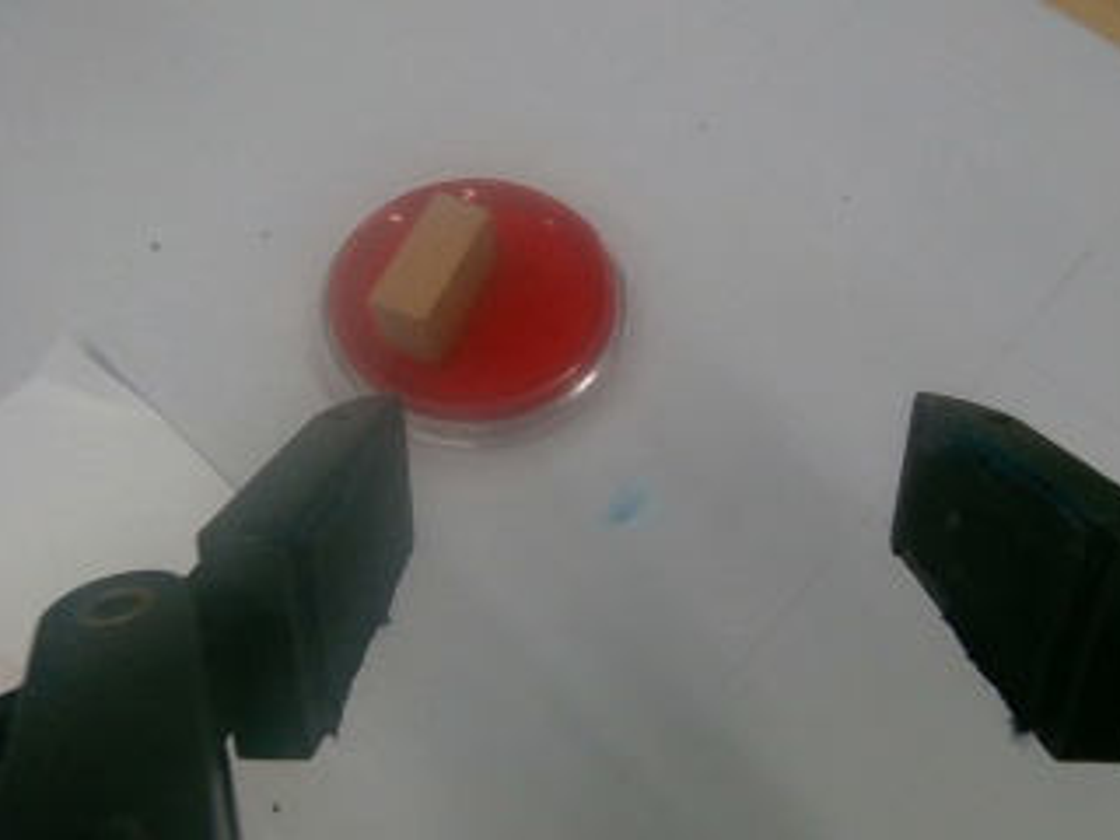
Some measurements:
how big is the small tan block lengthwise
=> 4 centimeters
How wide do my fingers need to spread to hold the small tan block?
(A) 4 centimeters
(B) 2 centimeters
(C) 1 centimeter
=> (B)
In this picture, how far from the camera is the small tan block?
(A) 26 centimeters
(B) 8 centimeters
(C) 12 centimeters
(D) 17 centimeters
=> (D)
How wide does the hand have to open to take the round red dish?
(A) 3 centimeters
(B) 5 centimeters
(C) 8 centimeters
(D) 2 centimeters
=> (C)
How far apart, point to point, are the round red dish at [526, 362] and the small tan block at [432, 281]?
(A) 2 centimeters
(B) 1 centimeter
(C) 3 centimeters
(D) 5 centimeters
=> (C)
